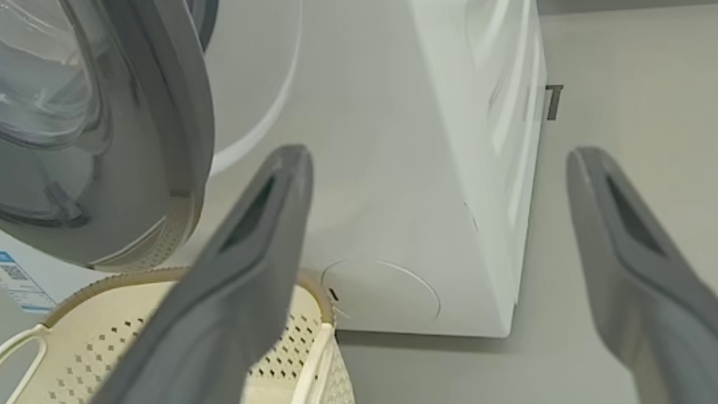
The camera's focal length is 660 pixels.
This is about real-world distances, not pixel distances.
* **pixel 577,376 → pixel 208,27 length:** 39.9 cm
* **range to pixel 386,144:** 44.0 cm
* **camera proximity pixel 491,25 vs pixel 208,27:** pixel 208,27
